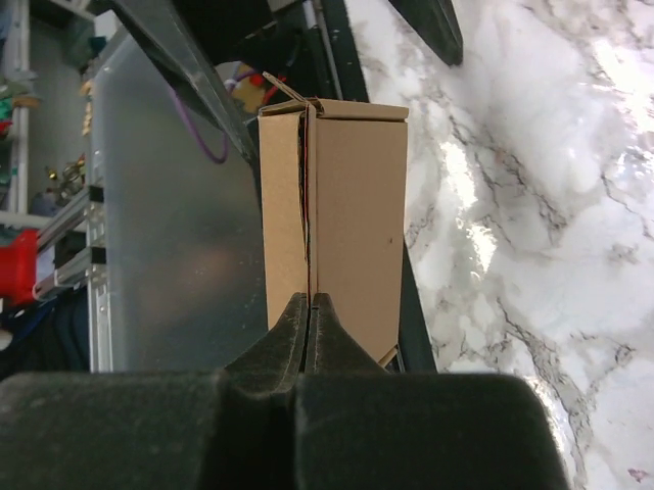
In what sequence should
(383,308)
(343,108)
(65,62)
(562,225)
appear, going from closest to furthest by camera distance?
(343,108) → (383,308) → (562,225) → (65,62)

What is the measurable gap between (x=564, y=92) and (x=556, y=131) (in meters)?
0.028

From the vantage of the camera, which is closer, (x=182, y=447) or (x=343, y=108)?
(x=182, y=447)

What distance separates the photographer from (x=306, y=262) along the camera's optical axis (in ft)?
0.469

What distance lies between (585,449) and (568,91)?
237 mm

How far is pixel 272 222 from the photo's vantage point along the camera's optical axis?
152 mm

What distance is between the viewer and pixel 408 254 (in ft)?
1.117

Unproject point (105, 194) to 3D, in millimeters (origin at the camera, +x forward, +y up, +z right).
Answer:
(716, 95, -403)

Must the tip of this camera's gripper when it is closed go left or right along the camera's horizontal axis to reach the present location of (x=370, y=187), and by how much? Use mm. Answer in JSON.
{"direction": "right", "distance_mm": 22}

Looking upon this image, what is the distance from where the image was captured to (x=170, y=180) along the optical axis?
0.586 m

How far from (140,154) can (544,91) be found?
591 mm

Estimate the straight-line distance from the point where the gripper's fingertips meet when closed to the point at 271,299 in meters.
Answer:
0.022

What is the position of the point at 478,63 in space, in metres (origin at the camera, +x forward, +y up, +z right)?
(0.317, 0.146, 0.119)

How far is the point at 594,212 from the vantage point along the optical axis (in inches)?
10.21

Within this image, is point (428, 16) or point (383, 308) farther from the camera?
point (383, 308)

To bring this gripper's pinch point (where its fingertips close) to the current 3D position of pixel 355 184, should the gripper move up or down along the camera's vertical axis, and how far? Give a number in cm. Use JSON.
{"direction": "up", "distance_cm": 4.4}

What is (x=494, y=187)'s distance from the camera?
0.301 metres

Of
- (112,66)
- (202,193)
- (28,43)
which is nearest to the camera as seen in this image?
(202,193)

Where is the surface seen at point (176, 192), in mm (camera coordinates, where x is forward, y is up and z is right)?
(572, 78, -219)

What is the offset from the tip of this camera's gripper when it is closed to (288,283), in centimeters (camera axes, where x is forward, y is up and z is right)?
(0.4, 0.6, -1.0)

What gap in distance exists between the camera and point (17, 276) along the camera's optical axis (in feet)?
2.614

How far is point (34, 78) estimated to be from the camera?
216.6 centimetres

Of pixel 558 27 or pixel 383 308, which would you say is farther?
pixel 558 27

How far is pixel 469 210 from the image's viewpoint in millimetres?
311

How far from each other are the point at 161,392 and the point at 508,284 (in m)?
0.292

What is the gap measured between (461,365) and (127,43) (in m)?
0.784
